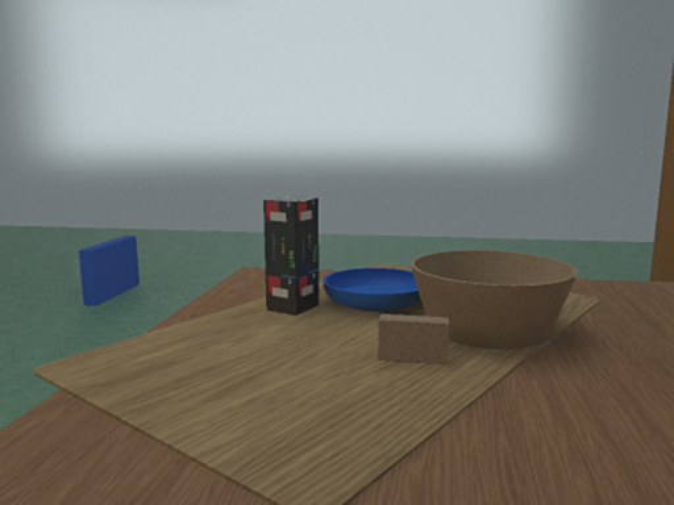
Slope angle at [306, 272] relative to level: 90 degrees
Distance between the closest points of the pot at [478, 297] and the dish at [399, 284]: 1.7 cm
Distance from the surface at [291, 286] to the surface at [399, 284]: 17.2 cm
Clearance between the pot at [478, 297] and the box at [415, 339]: 2.6 cm
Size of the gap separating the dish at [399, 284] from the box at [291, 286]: 0.6 cm
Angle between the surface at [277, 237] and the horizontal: 90 degrees
